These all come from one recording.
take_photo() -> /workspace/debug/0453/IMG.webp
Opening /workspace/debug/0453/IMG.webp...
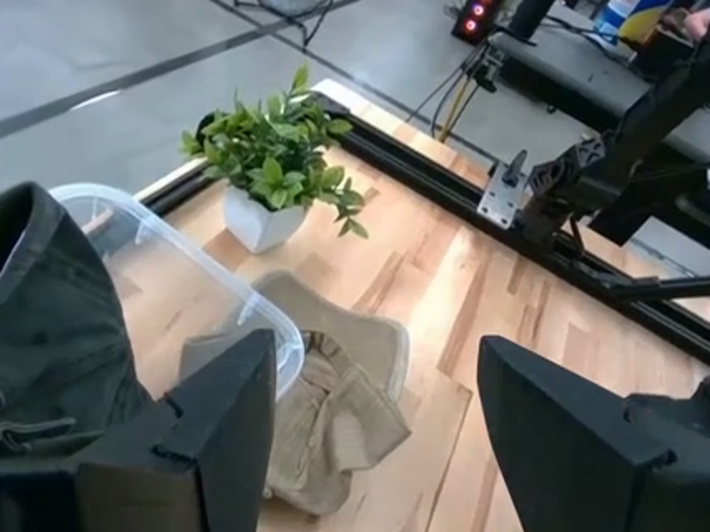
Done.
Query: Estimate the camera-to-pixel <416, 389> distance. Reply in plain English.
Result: 52.0 cm from the camera.
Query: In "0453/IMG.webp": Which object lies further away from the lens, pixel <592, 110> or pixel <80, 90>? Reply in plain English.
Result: Pixel <80, 90>.
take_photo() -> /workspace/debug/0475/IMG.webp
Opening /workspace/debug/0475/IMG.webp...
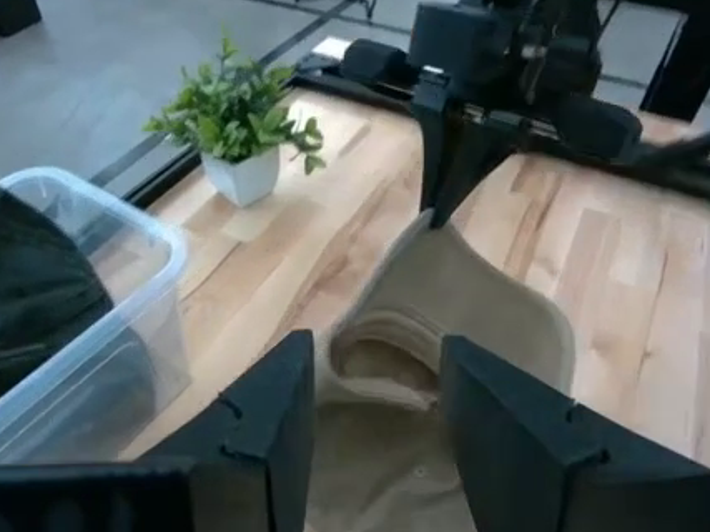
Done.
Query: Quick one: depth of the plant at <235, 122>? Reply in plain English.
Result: It's 54.8 cm away.
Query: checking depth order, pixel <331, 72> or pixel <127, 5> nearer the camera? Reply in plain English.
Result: Pixel <331, 72>, I think.
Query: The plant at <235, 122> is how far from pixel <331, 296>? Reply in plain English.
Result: Roughly 20.4 cm in a straight line.
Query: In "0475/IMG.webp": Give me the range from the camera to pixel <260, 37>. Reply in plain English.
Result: 300.4 cm, roughly.
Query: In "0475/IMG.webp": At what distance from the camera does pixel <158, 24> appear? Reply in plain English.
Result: Looks like 307.2 cm.
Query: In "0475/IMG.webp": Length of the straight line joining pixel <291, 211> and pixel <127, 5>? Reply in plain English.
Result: About 331.1 cm apart.
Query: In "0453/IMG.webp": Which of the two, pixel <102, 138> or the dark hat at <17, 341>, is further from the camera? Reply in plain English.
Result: Pixel <102, 138> is farther.
